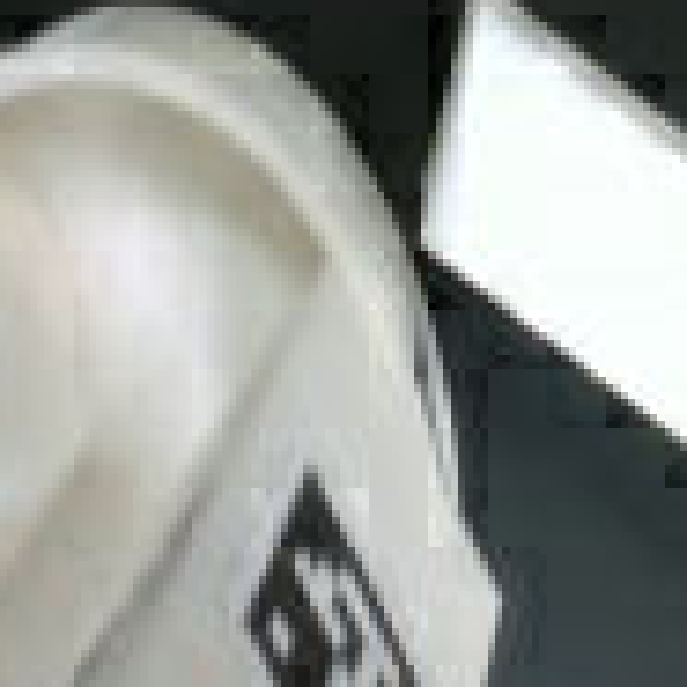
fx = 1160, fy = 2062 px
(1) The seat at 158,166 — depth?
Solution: roughly 17.9 cm
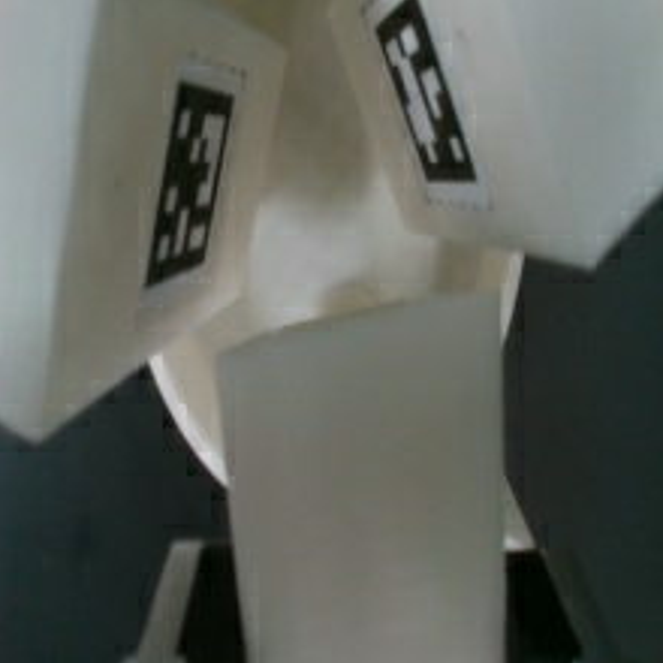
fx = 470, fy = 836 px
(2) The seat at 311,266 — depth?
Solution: roughly 14.2 cm
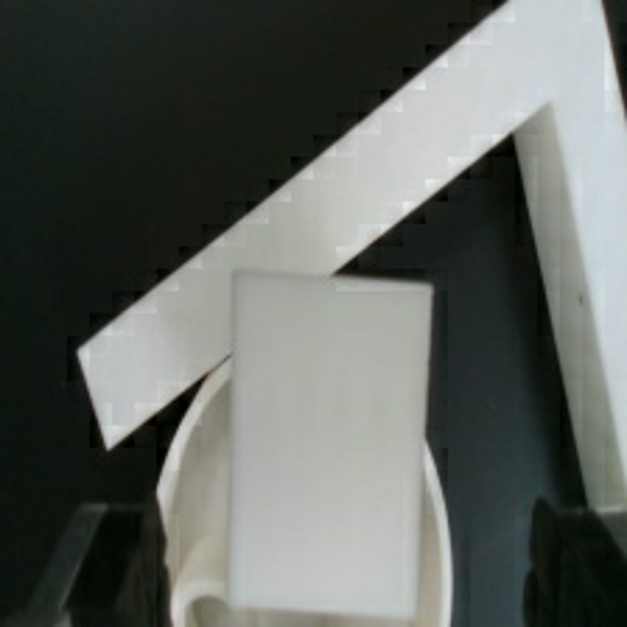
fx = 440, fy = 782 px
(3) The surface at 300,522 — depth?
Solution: roughly 8.0 cm
